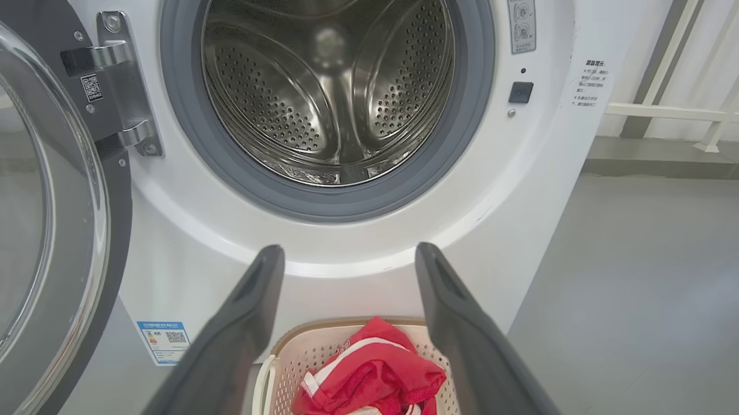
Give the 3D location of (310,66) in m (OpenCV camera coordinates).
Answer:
(-0.116, -0.281, 0.682)

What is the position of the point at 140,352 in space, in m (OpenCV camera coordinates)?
(-0.422, 0.269, 0.585)

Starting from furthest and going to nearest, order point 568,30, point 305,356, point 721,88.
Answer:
1. point 721,88
2. point 305,356
3. point 568,30

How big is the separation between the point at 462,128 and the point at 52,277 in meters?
0.410

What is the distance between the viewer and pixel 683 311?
773mm

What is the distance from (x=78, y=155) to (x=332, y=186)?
0.280 metres

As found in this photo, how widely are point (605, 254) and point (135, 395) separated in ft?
3.704

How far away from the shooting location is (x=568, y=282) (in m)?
0.834

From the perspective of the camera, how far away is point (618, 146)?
1.501 meters

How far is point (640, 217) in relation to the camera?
1.132 meters

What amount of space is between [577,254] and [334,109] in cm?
74.8

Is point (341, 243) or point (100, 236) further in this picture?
point (341, 243)

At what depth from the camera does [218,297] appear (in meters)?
0.464

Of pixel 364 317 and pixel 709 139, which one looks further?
pixel 709 139

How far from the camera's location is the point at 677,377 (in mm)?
623

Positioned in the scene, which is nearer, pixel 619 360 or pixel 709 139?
pixel 619 360

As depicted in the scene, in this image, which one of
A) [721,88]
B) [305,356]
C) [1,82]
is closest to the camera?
[1,82]

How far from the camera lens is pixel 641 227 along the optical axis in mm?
1072

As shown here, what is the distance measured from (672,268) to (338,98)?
970mm

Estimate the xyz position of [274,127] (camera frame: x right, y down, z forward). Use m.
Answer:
(-0.206, -0.174, 0.742)

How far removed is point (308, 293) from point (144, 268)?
22.2 centimetres

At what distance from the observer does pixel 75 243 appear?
0.235 metres

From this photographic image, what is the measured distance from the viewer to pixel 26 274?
231mm
